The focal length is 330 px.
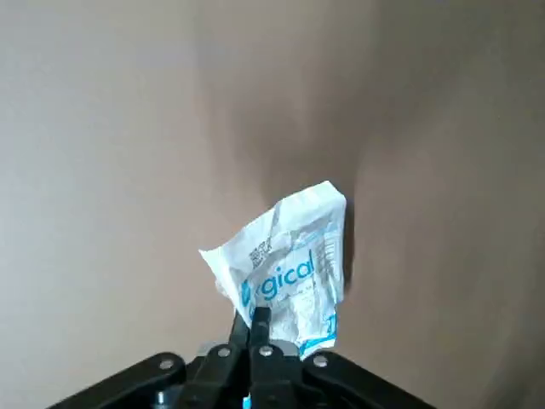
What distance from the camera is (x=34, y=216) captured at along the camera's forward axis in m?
0.153

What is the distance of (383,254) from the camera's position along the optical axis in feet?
0.783

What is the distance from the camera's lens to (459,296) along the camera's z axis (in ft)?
0.954

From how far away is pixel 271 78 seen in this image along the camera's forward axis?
0.164m

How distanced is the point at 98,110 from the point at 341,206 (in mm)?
123

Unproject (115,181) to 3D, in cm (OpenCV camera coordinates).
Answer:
(-7.7, -1.2, 15.9)

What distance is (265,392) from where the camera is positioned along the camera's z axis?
8.1 centimetres

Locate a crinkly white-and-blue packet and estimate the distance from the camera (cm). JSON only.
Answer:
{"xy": [289, 261], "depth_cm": 15.5}

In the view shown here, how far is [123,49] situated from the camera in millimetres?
139

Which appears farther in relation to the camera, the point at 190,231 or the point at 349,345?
the point at 349,345

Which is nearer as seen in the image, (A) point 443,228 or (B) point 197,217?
(B) point 197,217

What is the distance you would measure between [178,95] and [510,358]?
17.35 inches

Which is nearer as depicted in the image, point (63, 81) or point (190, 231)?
point (63, 81)

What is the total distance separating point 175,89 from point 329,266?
0.116m

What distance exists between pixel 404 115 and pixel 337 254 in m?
0.094

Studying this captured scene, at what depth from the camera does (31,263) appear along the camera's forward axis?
6.35 inches

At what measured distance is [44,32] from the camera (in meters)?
0.129

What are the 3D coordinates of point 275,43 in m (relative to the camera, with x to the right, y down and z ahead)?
(0.001, -0.078, 0.158)
